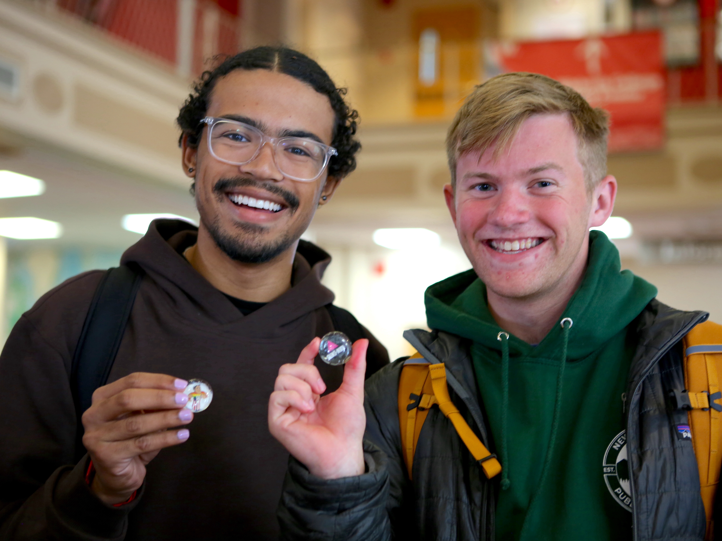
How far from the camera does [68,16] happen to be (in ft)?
20.8

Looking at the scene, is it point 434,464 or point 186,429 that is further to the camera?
point 434,464

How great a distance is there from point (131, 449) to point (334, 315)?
802 mm

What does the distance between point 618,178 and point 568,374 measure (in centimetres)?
802

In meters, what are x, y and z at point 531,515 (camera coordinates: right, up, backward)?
(0.36, -0.51, -1.48)

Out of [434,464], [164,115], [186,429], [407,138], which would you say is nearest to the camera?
[186,429]

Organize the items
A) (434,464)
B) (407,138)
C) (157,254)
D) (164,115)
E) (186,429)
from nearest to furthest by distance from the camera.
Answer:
(186,429) → (434,464) → (157,254) → (164,115) → (407,138)

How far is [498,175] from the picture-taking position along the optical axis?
1622mm

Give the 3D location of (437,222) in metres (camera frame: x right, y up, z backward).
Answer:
(1.14, 0.71, -10.51)

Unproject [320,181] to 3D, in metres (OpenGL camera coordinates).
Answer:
(-0.11, 0.24, -1.93)

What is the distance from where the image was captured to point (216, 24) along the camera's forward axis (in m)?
8.98

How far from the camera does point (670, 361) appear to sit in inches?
59.1

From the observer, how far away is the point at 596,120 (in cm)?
171

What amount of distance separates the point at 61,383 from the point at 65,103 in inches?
207

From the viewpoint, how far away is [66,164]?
662 cm

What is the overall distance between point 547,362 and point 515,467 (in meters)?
0.25

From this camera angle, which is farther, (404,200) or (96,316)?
(404,200)

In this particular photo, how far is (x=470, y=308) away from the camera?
1.76 m

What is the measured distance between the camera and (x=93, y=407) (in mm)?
1405

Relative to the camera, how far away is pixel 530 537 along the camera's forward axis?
4.81 ft

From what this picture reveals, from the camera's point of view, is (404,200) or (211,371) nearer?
(211,371)

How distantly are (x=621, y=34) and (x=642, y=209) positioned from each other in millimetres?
2165

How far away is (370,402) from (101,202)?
751 centimetres
